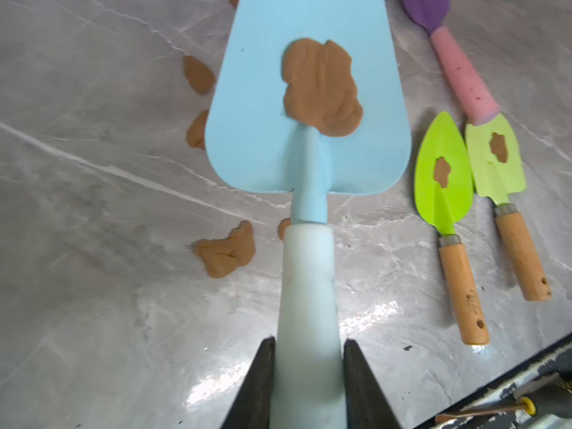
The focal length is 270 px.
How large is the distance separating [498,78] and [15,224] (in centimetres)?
46.0

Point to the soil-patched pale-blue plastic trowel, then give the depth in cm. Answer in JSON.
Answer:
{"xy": [298, 26], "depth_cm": 11.4}

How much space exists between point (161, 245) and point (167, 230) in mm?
11

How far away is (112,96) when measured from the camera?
21.3 cm

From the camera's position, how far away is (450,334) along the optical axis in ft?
0.832

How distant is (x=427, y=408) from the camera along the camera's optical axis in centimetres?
24.4

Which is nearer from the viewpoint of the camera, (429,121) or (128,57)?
(128,57)

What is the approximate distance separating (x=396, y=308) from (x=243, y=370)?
0.140 m

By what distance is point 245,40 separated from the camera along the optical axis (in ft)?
0.387

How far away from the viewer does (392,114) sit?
0.105m

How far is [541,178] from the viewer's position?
29.0cm

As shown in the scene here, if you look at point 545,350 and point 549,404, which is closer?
point 549,404

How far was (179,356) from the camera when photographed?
0.688 feet

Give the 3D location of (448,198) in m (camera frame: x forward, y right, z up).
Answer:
(0.260, 0.163, 0.015)

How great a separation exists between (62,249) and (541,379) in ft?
1.470

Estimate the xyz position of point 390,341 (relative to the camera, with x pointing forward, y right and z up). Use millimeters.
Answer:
(241, 94, -107)

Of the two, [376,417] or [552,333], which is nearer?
[376,417]

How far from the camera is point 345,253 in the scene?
0.239 m
